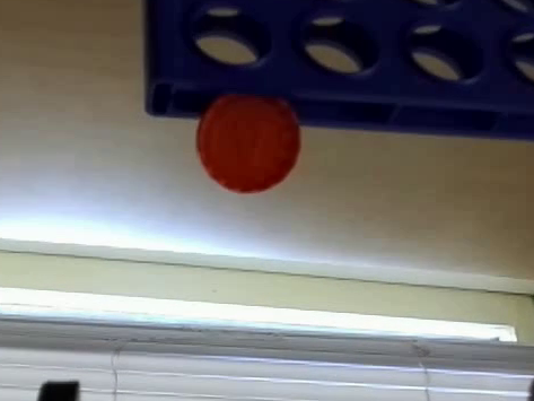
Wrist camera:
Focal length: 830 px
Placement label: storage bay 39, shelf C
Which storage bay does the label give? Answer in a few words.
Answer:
Storage bay 39
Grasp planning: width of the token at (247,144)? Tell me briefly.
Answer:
About 1.2 inches, judging by the image.
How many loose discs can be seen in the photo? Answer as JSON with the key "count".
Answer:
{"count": 1}
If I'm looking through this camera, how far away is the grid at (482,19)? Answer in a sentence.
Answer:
Its depth is about 10.7 inches.
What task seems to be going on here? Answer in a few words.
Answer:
Playing a Connect Four-style game
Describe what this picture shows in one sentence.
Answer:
A red disc is at the edge of a dark blue frame with round holes, against a tan surface, with white window blinds along the bottom of the picture.
